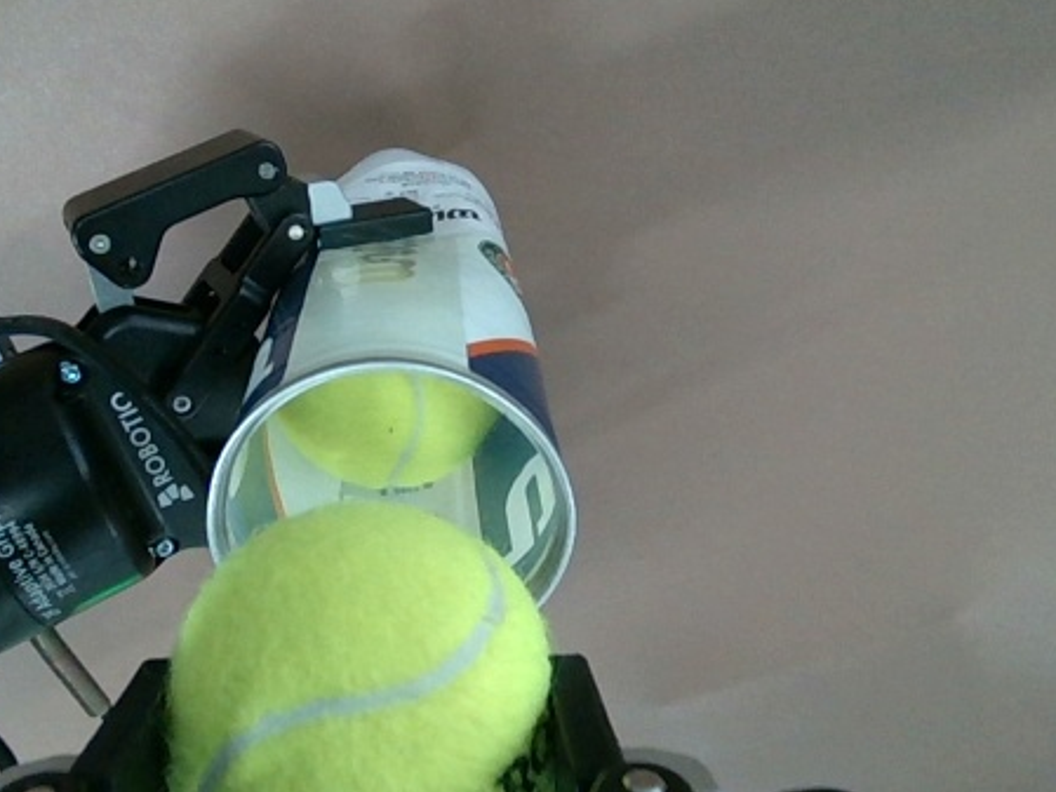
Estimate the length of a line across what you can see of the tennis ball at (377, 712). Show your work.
Physical span ≈ 5.5 cm
Endpoints: (170, 712), (542, 712)
Span in pixels = 542 - 170 = 372 px
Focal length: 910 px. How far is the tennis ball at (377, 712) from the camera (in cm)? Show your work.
Depth = focal length · physical span / span in pixels = 910 · 5.5 / 372 = 13.5 cm
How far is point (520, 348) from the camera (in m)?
0.21
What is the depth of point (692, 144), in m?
0.37
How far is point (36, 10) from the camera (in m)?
0.38
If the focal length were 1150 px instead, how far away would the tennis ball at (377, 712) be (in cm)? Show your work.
Depth = focal length · physical span / span in pixels = 1150 · 5.5 / 372 = 17.0 cm
